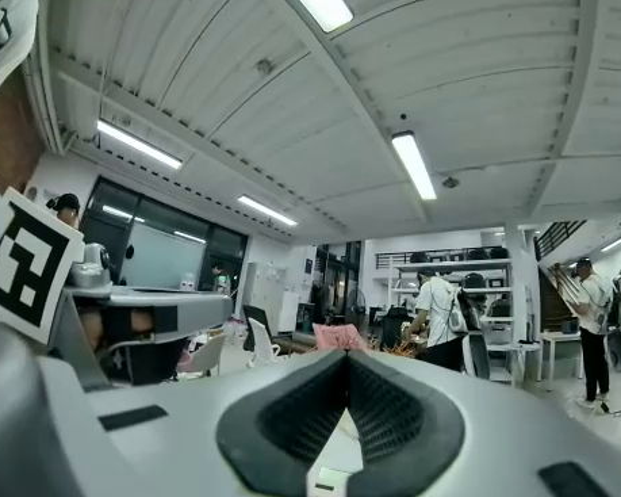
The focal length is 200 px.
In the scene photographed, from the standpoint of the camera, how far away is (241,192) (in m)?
3.728

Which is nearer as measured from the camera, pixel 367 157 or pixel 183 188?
pixel 367 157

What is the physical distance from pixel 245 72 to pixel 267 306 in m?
4.274

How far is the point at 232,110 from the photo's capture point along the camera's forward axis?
1.922 m

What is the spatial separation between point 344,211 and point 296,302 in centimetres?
274.8

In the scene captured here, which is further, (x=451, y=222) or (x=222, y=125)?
(x=451, y=222)

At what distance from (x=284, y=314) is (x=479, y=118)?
16.778ft

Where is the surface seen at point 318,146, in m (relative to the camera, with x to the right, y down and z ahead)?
(0.068, -1.198, 2.287)

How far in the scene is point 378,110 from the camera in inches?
64.22

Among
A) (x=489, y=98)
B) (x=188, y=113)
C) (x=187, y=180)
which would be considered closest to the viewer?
(x=489, y=98)

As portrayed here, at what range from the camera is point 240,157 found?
270.8 centimetres

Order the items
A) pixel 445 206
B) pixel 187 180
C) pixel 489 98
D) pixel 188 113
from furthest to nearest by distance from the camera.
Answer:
pixel 187 180
pixel 445 206
pixel 188 113
pixel 489 98

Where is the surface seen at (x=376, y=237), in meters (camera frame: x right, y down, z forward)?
(1.370, -0.232, 4.084)

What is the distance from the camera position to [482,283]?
227.6cm

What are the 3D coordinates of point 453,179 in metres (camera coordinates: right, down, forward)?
(1.519, -0.769, 1.804)

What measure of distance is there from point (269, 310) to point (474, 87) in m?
5.066

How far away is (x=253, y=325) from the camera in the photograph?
73.53 inches

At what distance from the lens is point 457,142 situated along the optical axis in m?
1.683

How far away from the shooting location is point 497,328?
2005mm

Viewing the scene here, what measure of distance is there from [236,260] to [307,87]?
4.183 meters

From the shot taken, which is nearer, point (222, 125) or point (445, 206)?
point (222, 125)

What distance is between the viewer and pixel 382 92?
1446 millimetres

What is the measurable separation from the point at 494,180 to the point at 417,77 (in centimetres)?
184.8
